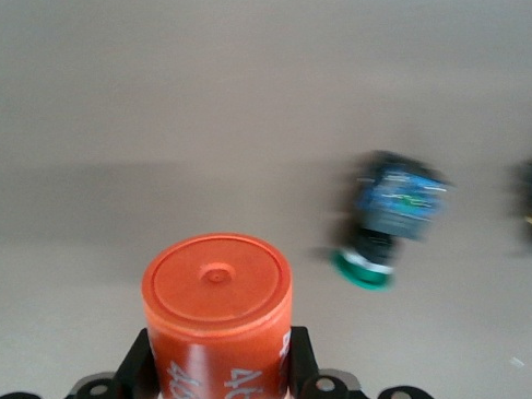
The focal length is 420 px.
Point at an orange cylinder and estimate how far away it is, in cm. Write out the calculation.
Pixel: (217, 289)
Edges: (150, 340), (288, 340)
Size in the image = 288 − 150 = 138 px
Actual size ≈ 4.1 cm
Depth = focal length × actual size / size in the image = 420 × 4.1 / 138 = 12.5 cm
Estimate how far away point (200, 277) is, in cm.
12.6
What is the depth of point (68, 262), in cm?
26.9
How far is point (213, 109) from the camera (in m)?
0.23
